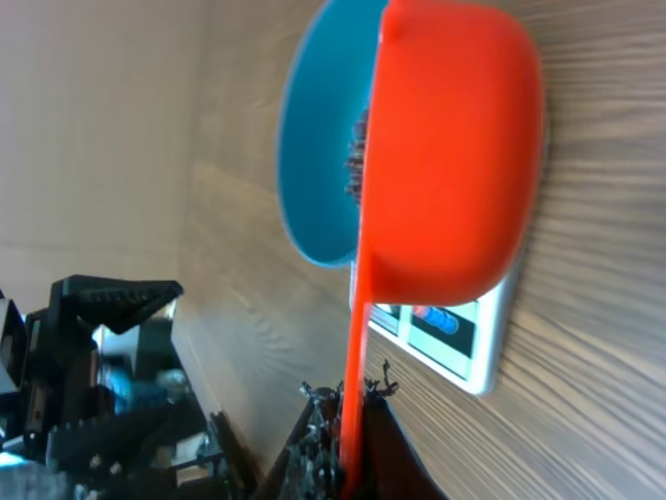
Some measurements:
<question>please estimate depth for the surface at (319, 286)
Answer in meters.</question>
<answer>0.478 m.</answer>
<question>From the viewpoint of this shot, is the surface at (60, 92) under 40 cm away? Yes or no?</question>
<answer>No.</answer>
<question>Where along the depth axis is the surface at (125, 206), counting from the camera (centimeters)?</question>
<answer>96.8 cm.</answer>
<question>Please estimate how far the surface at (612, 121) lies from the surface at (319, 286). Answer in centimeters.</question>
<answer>31.8 cm.</answer>
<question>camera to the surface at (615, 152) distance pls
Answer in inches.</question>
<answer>8.7 in.</answer>
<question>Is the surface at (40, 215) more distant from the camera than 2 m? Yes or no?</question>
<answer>No.</answer>
